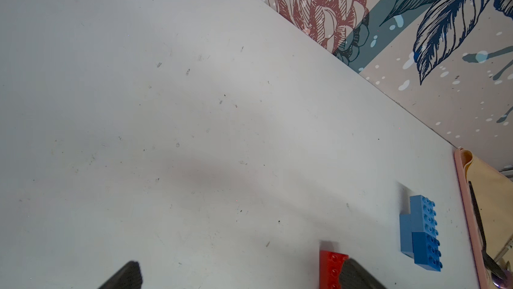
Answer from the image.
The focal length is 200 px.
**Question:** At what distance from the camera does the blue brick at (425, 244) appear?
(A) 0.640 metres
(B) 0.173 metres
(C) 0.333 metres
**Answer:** (C)

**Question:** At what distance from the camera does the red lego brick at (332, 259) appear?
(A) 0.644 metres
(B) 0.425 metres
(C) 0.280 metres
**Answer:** (C)

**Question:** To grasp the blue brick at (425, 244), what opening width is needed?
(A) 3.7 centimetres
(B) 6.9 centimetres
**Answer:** (A)

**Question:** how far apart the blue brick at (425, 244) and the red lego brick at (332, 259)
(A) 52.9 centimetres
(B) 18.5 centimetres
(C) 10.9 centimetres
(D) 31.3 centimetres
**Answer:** (B)

